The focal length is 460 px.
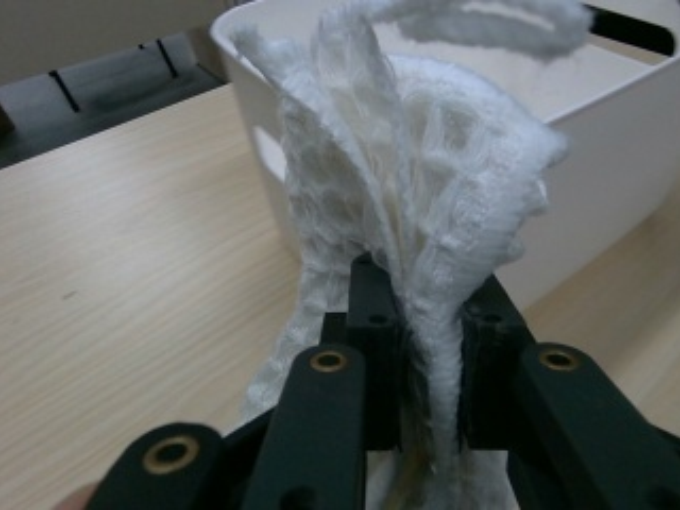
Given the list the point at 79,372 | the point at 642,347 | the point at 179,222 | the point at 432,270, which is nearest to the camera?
the point at 432,270

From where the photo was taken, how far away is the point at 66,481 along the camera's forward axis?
23.6 cm

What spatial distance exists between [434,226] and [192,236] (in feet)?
0.971

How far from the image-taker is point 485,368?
0.078 m

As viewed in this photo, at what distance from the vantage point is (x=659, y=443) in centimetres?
5.1

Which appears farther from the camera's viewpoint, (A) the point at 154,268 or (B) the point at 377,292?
(A) the point at 154,268

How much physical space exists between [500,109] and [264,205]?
30.1 centimetres

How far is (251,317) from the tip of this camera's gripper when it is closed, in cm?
19.9

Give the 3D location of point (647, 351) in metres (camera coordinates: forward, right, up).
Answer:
(0.245, 0.173, -0.055)

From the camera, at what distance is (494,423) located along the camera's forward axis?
0.080 meters

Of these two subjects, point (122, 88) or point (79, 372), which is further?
point (122, 88)

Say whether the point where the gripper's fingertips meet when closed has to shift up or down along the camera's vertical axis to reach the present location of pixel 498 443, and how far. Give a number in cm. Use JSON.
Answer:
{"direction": "down", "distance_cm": 2.6}

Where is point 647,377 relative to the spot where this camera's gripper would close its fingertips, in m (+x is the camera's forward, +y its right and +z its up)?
(0.123, 0.147, -0.059)

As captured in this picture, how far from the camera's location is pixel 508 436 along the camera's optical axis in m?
0.078

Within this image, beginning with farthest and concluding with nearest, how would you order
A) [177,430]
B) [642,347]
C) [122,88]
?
[122,88] > [642,347] > [177,430]

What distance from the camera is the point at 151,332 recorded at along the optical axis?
29.5 cm

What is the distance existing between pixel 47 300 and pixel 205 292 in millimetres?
106

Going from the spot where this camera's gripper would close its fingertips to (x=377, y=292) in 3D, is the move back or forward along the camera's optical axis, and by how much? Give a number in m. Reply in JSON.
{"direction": "back", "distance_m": 0.023}

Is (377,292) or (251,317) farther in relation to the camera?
(251,317)

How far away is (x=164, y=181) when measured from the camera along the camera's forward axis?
1.337 ft

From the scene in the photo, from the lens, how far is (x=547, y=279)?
0.869 ft

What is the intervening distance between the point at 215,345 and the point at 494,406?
22.9 centimetres

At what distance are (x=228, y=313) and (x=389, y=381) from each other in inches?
9.20

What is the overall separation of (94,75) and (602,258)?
8.045 feet

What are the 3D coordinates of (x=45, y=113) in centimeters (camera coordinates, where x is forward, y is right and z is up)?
(197.7, -119.5, 57.7)

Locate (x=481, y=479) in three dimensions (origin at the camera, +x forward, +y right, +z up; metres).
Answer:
(0.086, 0.027, -0.043)

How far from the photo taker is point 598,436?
2.08 inches
